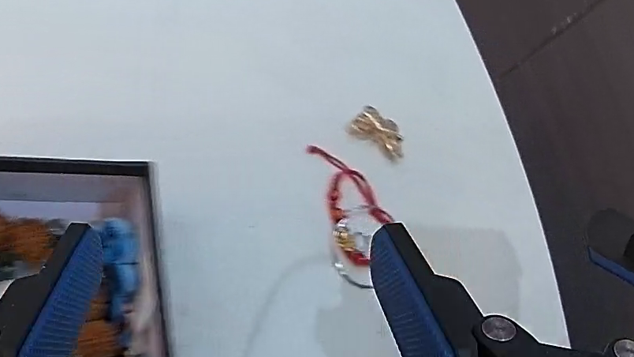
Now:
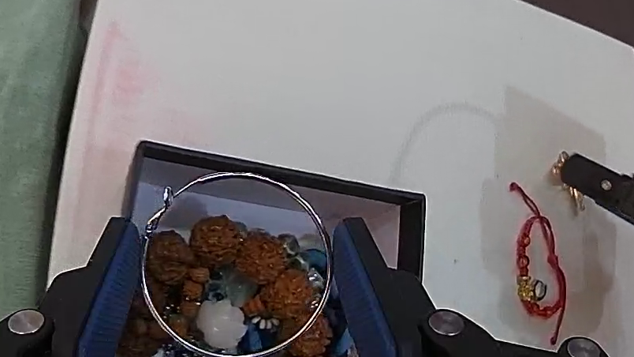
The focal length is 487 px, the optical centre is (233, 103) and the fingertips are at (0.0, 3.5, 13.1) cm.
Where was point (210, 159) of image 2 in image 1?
out of view
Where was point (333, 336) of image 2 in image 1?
[109, 300]
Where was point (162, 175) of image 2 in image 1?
out of view
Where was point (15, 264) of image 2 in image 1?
out of view
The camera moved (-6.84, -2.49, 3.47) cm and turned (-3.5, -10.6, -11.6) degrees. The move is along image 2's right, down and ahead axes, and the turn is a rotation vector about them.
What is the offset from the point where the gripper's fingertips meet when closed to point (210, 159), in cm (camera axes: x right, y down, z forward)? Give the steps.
Same point in image 1: out of view, so can't triangulate
Depth: about 15.2 cm
Right of the camera = (x - centre x) * depth / focal length = (210 - 233) * 15.2 / 487 = -0.7 cm
Down from the camera = (y - centre y) * depth / focal length = (159 - 103) * 15.2 / 487 = 1.7 cm
From the fingertips = (right, down, depth) - fingertips = (-0.7, 1.7, 15.2) - (0.0, 3.5, 13.1) = (-0.7, -1.8, 2.1) cm
Between the fingers? no
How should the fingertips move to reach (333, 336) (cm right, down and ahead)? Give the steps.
Same point in image 1: (109, 300)
Lens distortion: too large to triangulate
Depth: about 16.6 cm
Right of the camera: about 3.8 cm
Down from the camera: about 8.8 cm
From the fingertips = (right, down, depth) - fingertips = (3.8, 8.8, 16.6) - (0.0, 3.5, 13.1) = (3.8, 5.3, 3.5) cm
Between the fingers? no
